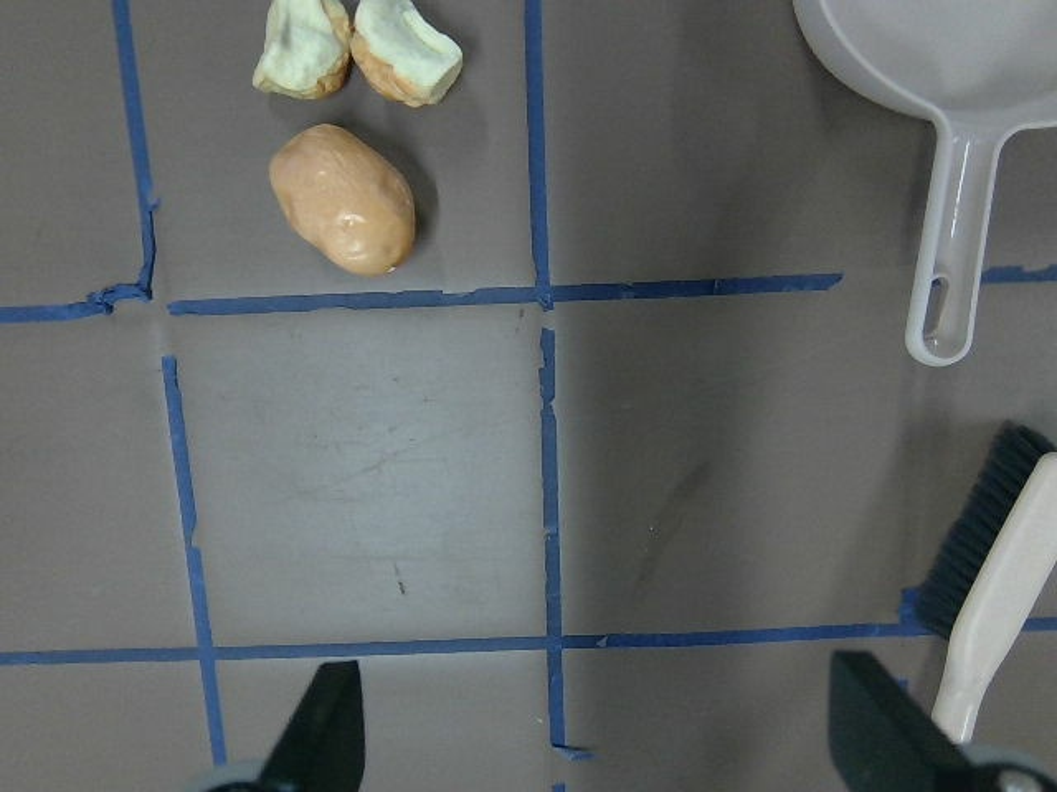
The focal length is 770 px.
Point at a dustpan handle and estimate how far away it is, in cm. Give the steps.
Location: (966, 152)
Endpoints: (931, 365), (972, 127)
Span in pixels = √((972 − 931)² + (365 − 127)²) = 242 px
Physical span ≈ 12.7 cm
Distance from the camera = focal length × physical span ÷ span in pixels = 770 × 12.7 ÷ 242 = 40.4 cm
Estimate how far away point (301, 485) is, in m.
0.504
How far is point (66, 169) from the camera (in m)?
0.462
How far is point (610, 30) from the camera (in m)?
0.444
